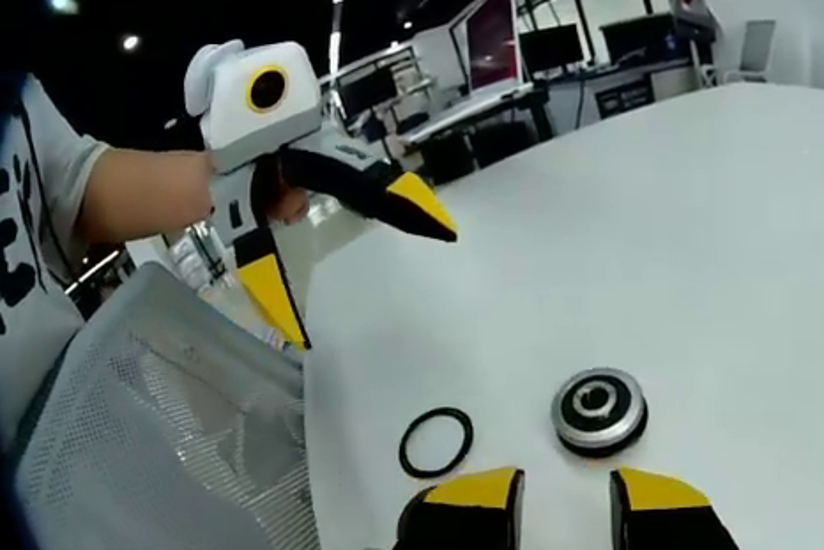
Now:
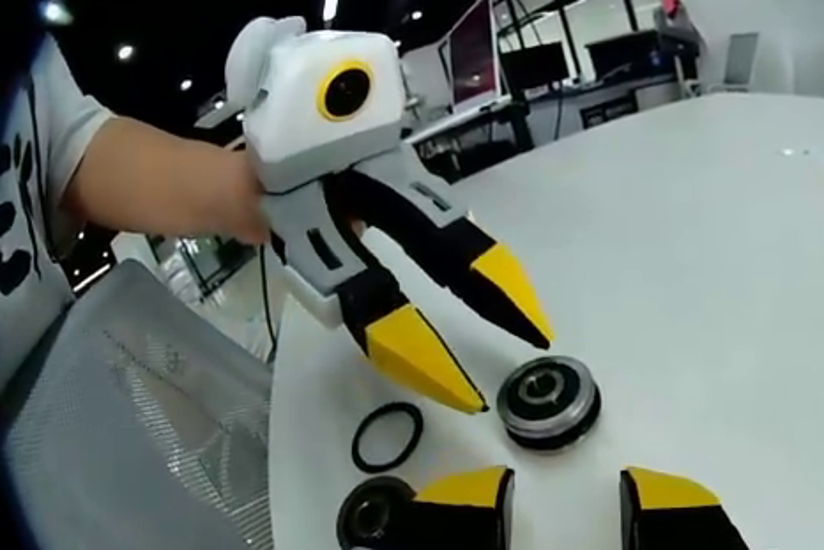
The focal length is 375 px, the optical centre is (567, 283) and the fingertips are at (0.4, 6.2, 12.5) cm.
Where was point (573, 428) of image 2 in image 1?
[624, 439]
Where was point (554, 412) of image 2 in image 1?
[606, 425]
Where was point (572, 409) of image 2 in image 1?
[623, 421]
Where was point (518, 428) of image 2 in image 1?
[572, 438]
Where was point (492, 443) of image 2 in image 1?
[548, 451]
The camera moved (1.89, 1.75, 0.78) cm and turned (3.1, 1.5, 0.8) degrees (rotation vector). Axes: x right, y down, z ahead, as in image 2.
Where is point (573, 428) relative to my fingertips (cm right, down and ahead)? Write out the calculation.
In image 1: (624, 439)
Lens distortion: too large to triangulate
Depth by eye: about 13.5 cm
Right of the camera: about 0.2 cm
Down from the camera: about 5.5 cm
From the fingertips = (right, down, depth) - fingertips = (0.2, 5.5, 13.5) - (0.4, 6.2, 12.5) = (-0.2, -0.7, 1.0) cm
Between the fingers? maybe
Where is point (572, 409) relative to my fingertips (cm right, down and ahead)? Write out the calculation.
In image 1: (623, 421)
Lens distortion: too large to triangulate
Depth by eye: about 13.7 cm
Right of the camera: about 0.2 cm
Down from the camera: about 4.8 cm
From the fingertips = (right, down, depth) - fingertips = (0.2, 4.8, 13.7) - (0.4, 6.2, 12.5) = (-0.2, -1.4, 1.2) cm
Between the fingers? maybe
